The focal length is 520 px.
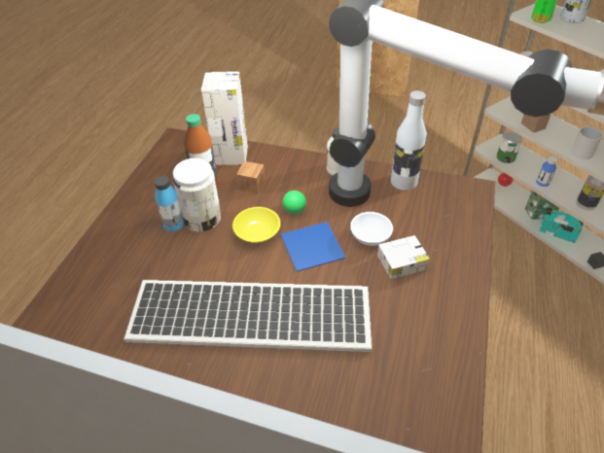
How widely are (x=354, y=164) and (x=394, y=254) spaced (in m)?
0.198

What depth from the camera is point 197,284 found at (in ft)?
3.252

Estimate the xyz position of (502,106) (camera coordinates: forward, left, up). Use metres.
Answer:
(2.094, -0.796, 0.479)

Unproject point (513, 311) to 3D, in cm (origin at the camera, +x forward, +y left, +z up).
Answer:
(192.1, -75.3, -30.3)

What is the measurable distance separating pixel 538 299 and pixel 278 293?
1337 mm

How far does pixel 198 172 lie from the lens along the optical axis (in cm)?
102.1

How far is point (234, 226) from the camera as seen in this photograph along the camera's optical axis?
1082 millimetres

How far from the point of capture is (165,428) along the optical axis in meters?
0.560

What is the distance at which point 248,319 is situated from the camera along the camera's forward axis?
3.086 feet

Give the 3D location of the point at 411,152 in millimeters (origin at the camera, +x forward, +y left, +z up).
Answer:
(1105, -231, 158)

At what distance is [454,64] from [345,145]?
285 mm

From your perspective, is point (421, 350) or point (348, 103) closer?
point (421, 350)

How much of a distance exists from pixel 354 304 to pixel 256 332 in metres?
0.186

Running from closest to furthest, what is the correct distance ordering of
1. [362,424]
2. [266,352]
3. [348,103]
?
[362,424]
[266,352]
[348,103]

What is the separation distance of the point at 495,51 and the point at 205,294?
2.104 ft

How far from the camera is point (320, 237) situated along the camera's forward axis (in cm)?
108.7

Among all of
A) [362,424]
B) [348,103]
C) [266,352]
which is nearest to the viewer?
[362,424]

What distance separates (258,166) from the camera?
46.38 inches

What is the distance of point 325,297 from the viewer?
967 mm

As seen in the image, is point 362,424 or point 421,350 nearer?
point 362,424

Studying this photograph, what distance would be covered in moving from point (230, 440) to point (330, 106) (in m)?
2.478

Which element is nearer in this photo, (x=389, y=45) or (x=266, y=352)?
(x=389, y=45)

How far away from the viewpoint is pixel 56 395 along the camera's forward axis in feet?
1.962
